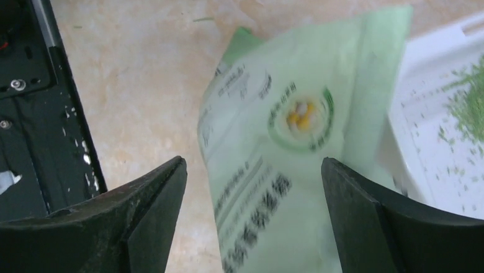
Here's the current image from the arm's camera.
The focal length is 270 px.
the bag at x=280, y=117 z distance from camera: 7 inches
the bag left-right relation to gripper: right
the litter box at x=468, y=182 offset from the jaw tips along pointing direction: 4 inches
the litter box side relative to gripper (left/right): right
